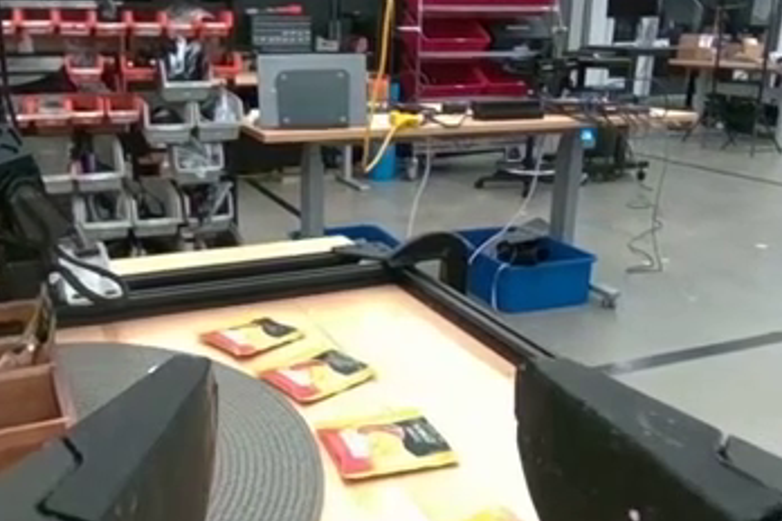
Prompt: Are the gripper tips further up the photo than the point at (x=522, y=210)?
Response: No.

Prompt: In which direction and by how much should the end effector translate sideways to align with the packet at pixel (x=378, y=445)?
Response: Seen from the wrist camera, the packet at pixel (x=378, y=445) is offset from the fingertips by 4.2 centimeters to the right.

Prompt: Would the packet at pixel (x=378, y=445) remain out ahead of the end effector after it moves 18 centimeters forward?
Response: Yes.

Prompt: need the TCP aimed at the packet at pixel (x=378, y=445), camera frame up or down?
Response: In the camera picture, the jaws need to travel toward the packet at pixel (x=378, y=445) by going down.

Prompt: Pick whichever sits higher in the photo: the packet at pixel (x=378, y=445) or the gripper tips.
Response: In the photo, the gripper tips appear higher than the packet at pixel (x=378, y=445).

